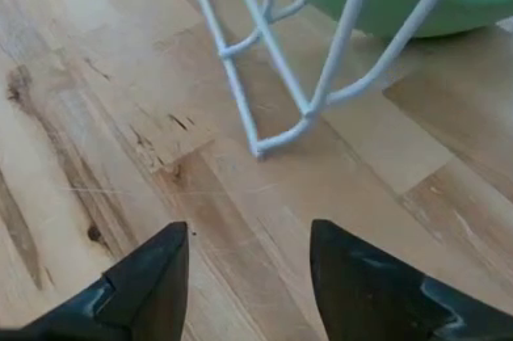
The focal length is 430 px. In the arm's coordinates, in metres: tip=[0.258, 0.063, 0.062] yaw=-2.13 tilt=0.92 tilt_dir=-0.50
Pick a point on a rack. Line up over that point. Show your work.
Rack: at (265, 15)
Spot straight below the gripper: (254, 316)
Gap right in the picture ~ 0.017 m
Gap up in the picture ~ 0.188 m
Picture right, in the arm's axes = (cos(yaw), sin(yaw)) = (cos(-2.13), sin(-2.13)) = (-0.531, -0.848)
Picture up, in the arm's axes = (-sin(yaw), cos(yaw)) = (0.848, -0.531)
Move = gap right * picture right + gap up * picture up = 0.017 * (-0.531, -0.848) + 0.188 * (0.848, -0.531) = (0.150, -0.114) m
Target = tip + move = (0.258, 0.063) + (0.150, -0.114) = (0.408, -0.051) m
Length of the move = sqrt(0.150**2 + (-0.114)**2) = 0.188 m
Lined up already (within 0.02 m)? 0.188 >= 0.02, so no
